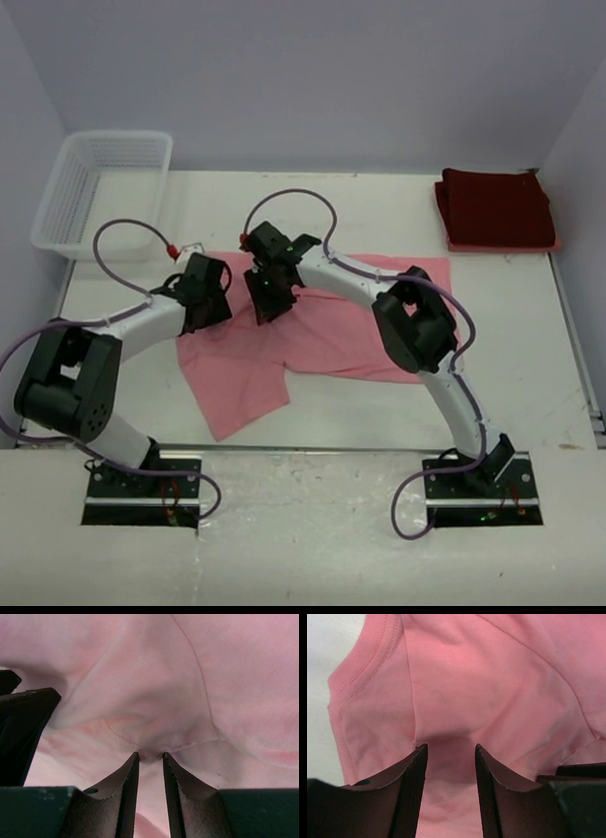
Input: How deep is the stitched hem located at (354, 676) relative to the fingertips, in the gripper's pointing direction? Measure in centimeters. Answer in JSON.
Output: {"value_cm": 3.9}
Input: On which side, left or right, of the fingers is the stitched hem located at (354, 676)? Answer in JSON.
Output: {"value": "left"}
